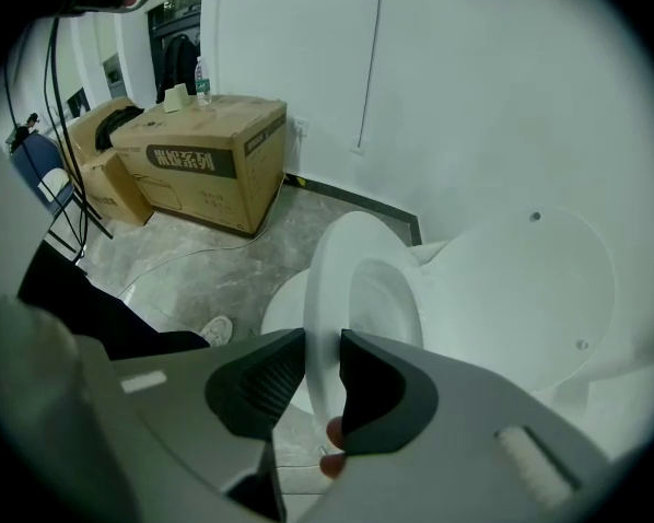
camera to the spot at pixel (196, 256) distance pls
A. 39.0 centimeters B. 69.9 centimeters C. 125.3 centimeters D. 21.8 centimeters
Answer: B
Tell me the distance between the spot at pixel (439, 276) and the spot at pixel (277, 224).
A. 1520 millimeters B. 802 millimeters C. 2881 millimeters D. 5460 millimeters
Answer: B
